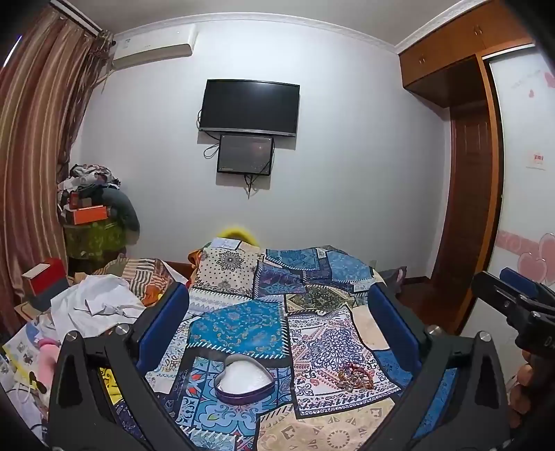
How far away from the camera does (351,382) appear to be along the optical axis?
0.27 meters

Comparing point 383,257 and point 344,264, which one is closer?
point 344,264

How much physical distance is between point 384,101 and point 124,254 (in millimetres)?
2737

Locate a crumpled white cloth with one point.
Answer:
(93, 305)

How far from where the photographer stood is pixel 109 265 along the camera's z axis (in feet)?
3.07

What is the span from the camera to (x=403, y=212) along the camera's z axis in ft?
5.87

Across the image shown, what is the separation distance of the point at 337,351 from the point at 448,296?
2.01 m

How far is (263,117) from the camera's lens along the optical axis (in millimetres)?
1440

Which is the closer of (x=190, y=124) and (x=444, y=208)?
(x=190, y=124)

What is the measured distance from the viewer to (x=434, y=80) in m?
1.18

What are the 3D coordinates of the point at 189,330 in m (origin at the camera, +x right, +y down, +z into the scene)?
(-0.199, 0.239, 0.405)

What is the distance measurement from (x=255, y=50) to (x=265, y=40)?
14.7 centimetres

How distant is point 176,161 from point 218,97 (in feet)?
1.94

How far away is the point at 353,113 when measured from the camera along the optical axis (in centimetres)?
155.7

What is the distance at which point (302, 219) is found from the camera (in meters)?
1.70

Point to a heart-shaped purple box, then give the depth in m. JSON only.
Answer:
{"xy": [243, 380], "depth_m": 0.291}

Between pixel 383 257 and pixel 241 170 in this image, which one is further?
pixel 383 257

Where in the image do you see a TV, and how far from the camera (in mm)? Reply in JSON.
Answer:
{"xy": [248, 107], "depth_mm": 1413}

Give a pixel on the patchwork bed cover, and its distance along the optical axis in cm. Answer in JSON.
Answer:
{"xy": [242, 322], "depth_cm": 47.1}

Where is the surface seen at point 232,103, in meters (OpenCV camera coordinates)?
(-0.342, -0.901, 1.392)

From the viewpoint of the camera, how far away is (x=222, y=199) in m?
1.61
